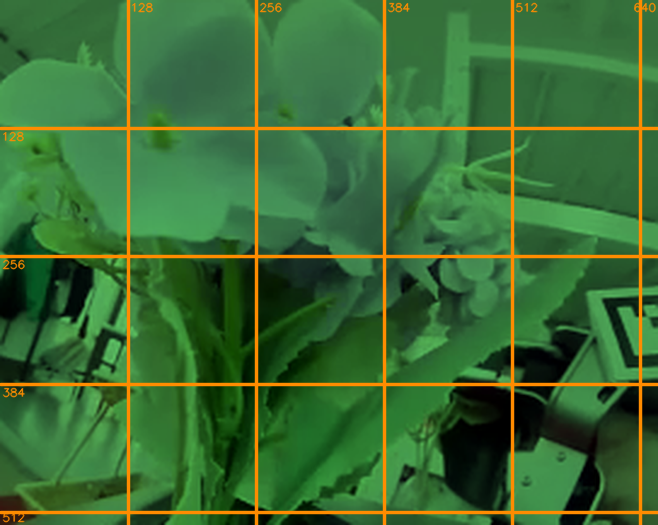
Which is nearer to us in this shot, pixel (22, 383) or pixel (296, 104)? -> pixel (296, 104)
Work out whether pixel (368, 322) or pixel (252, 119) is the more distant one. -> pixel (368, 322)
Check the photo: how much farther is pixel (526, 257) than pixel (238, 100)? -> 27.3 in
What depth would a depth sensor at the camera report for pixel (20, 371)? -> 89.3 in
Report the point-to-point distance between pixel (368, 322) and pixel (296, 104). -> 2.1 in
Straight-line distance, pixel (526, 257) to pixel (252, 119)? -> 32.1 in
